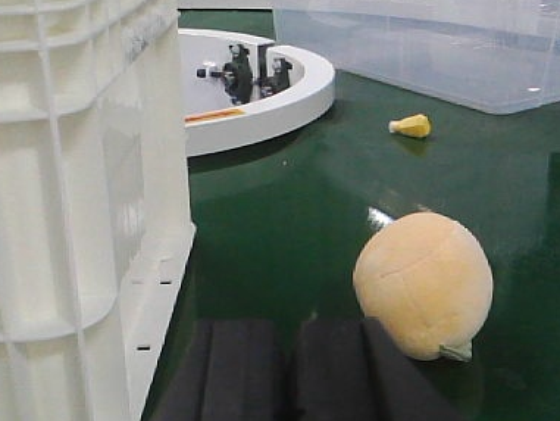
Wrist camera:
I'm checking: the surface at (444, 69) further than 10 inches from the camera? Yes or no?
yes
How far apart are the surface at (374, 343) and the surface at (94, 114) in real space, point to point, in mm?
209 millimetres or so.
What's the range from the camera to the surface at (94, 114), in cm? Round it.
Roughly 29 centimetres.
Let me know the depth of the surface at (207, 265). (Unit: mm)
Roughly 531 millimetres from the viewpoint.
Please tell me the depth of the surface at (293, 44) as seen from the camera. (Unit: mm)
The camera is 1231 millimetres from the surface at (293, 44).
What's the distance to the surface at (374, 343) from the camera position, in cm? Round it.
10 centimetres, roughly.
